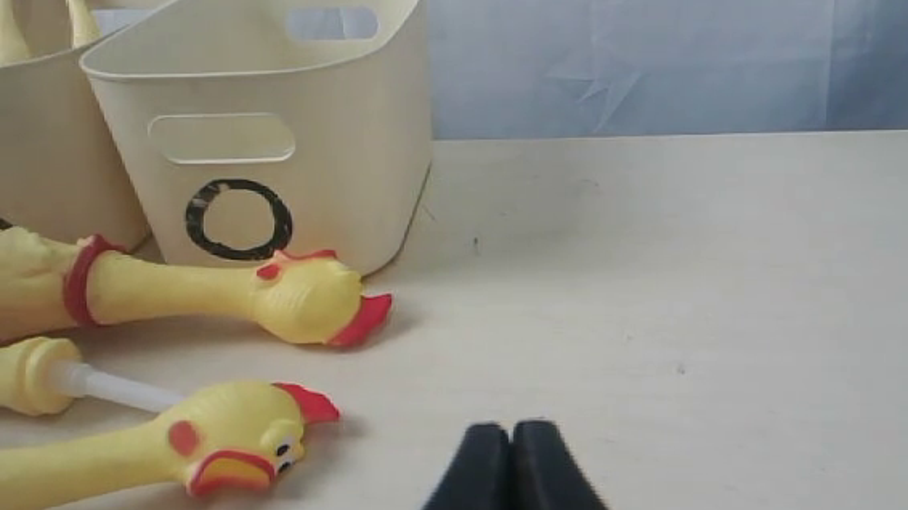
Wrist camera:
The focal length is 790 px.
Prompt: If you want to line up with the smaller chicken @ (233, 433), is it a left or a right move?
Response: Left

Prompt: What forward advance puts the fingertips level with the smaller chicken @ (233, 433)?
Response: 19.5 centimeters

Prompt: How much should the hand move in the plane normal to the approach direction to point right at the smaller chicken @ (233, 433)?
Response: Left by 11.6 centimeters and down by 11.3 centimeters

